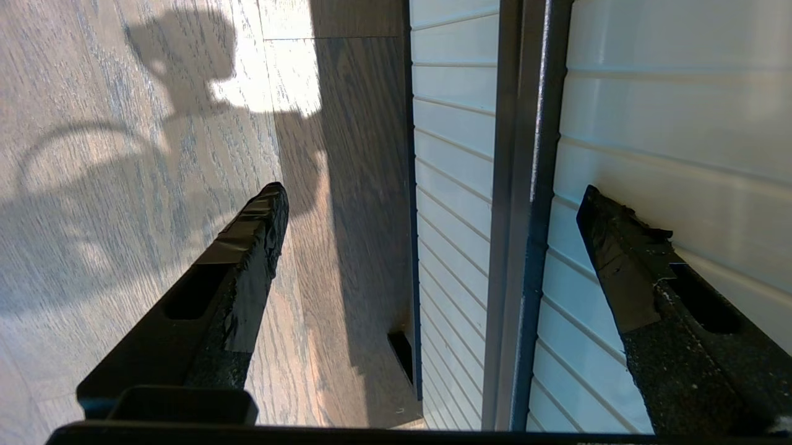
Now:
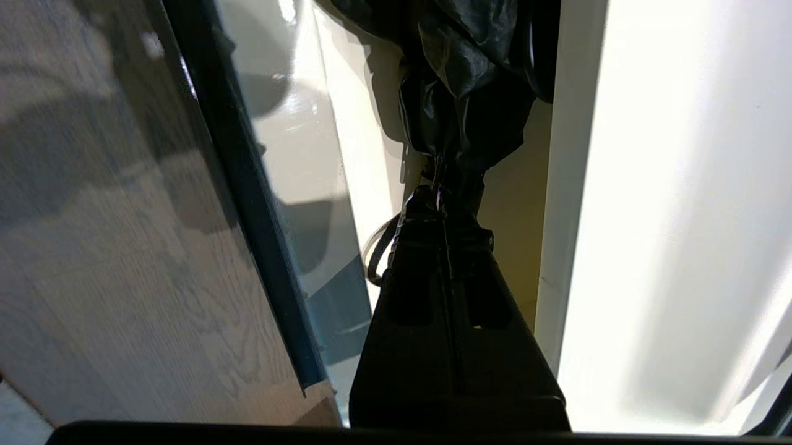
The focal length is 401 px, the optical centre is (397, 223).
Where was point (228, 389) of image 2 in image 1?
out of view
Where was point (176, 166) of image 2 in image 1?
hidden
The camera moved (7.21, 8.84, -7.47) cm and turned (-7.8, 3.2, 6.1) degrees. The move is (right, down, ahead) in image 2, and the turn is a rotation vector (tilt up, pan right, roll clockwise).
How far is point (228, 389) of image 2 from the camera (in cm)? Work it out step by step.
Match in image 1: out of view, so can't triangulate
Depth ≈ 62.1 cm
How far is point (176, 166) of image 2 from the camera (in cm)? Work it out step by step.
Match in image 1: hidden, so can't triangulate
Depth ≈ 46.8 cm
